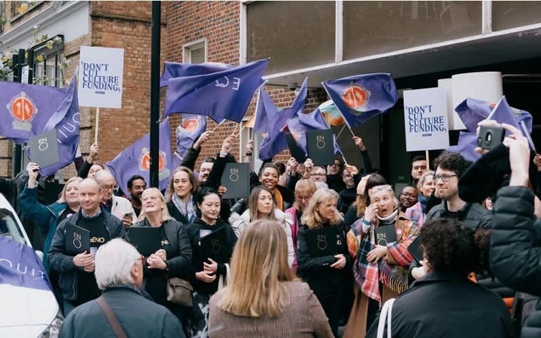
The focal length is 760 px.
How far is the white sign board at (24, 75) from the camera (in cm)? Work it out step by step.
Edges: (25, 66), (25, 83)
Actual size ≈ 37.1 cm
Apparent size = 83 - 66 = 17 px
Depth = focal length * actual size / apparent size = 760 * 37.1 / 17 = 1658.6 cm
